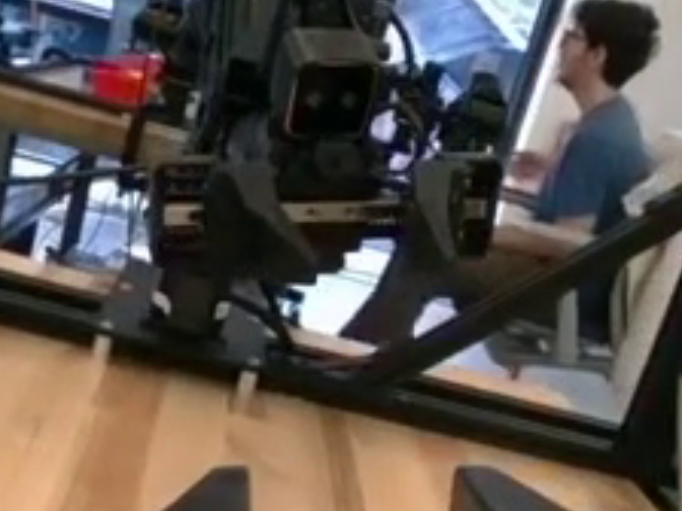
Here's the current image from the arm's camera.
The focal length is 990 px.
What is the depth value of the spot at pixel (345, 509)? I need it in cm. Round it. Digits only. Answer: 57
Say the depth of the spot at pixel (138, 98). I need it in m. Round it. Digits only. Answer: 2.12
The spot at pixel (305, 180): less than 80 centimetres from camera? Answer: Yep
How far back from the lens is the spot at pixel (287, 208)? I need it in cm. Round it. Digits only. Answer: 50
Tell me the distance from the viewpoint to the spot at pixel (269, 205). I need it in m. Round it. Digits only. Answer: 0.47
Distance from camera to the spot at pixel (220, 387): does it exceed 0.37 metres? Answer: Yep
